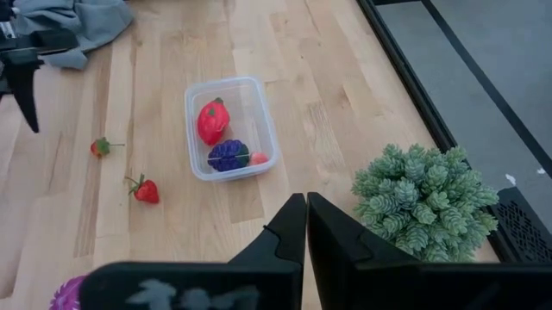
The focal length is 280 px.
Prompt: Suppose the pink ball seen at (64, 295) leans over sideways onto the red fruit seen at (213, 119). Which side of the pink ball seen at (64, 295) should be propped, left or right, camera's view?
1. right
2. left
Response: 1. right

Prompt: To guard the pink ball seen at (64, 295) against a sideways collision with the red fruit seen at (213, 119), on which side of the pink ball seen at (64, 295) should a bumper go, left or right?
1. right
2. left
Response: 1. right

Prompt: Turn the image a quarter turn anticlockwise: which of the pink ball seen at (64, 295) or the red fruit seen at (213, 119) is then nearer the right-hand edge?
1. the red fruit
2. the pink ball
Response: 2. the pink ball

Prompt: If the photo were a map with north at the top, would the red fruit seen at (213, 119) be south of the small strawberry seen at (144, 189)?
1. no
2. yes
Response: 1. no

